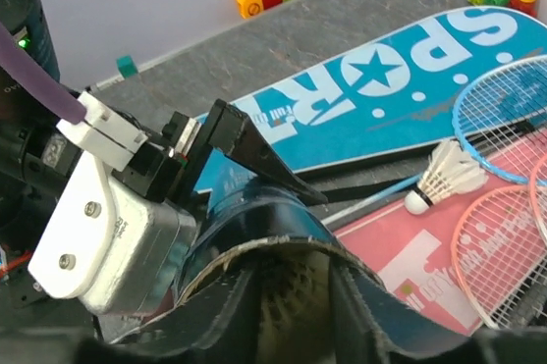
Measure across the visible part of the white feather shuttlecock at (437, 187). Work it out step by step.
True size ≈ 8.6 cm
Edges: (412, 213), (470, 155)
Size in the image = sqrt((470 - 412)^2 + (213 - 155)^2) = 82 px
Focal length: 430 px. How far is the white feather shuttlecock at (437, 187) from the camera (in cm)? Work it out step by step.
Depth = focal length * true size / size in the image = 430 * 8.6 / 82 = 45.1 cm
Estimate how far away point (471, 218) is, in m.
0.465
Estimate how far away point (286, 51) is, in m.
0.675
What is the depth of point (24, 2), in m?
0.151
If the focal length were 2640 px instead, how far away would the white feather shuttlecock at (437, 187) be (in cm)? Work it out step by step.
Depth = focal length * true size / size in the image = 2640 * 8.6 / 82 = 276.9 cm
